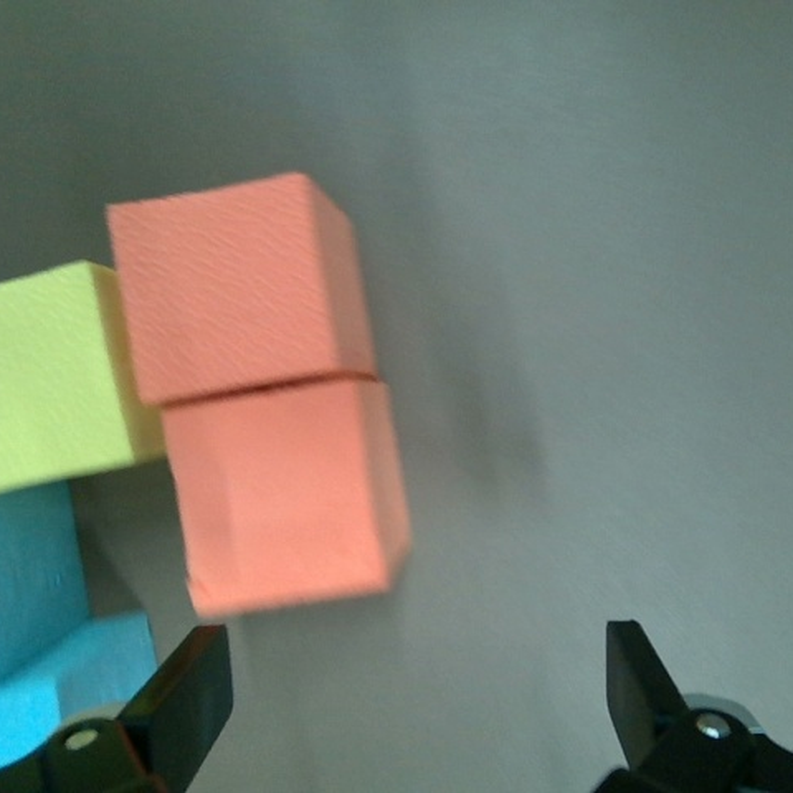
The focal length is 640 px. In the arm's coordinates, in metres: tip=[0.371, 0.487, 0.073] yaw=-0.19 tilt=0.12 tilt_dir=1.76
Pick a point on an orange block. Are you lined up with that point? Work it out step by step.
Orange block: at (238, 276)
Spot straight below the gripper: (440, 554)
Offset right in the picture ≈ -0.052 m
Offset up in the picture ≈ 0.095 m
Picture right, in the arm's axes = (cos(yaw), sin(yaw)) = (cos(-0.19), sin(-0.19)) = (0.982, -0.189)
Picture up, in the arm's axes = (-sin(yaw), cos(yaw)) = (0.189, 0.982)
Move = offset right × picture right + offset up × picture up = -0.052 × (0.982, -0.189) + 0.095 × (0.189, 0.982) = (-0.033, 0.103) m
New position = tip + move = (0.371, 0.487) + (-0.033, 0.103) = (0.338, 0.590) m
Distance to move = √((-0.033)² + 0.103²) = 0.108 m
Lined up (within 0.02 m)? 0.108 ≥ 0.02, so no
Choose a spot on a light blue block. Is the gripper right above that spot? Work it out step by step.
Light blue block: at (7, 590)
Spot straight below the gripper: (440, 554)
Offset right in the picture ≈ -0.137 m
Offset up in the picture ≈ -0.001 m
Picture right, in the arm's axes = (cos(yaw), sin(yaw)) = (cos(-0.19), sin(-0.19)) = (0.982, -0.189)
Picture up, in the arm's axes = (-sin(yaw), cos(yaw)) = (0.189, 0.982)
Move = offset right × picture right + offset up × picture up = -0.137 × (0.982, -0.189) + (-0.001) × (0.189, 0.982) = (-0.135, 0.025) m
New position = tip + move = (0.371, 0.487) + (-0.135, 0.025) = (0.236, 0.512) m
Distance to move = √((-0.135)² + 0.025²) = 0.137 m
Lined up (within 0.02 m)? 0.137 ≥ 0.02, so no
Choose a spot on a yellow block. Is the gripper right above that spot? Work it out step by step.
Yellow block: at (33, 403)
Spot straight below the gripper: (440, 554)
Offset right in the picture ≈ -0.113 m
Offset up in the picture ≈ 0.060 m
Picture right, in the arm's axes = (cos(yaw), sin(yaw)) = (cos(-0.19), sin(-0.19)) = (0.982, -0.189)
Picture up, in the arm's axes = (-sin(yaw), cos(yaw)) = (0.189, 0.982)
Move = offset right × picture right + offset up × picture up = -0.113 × (0.982, -0.189) + 0.060 × (0.189, 0.982) = (-0.100, 0.080) m
New position = tip + move = (0.371, 0.487) + (-0.100, 0.080) = (0.271, 0.567) m
Distance to move = √((-0.100)² + 0.080²) = 0.128 m
Lined up (within 0.02 m)? 0.128 ≥ 0.02, so no
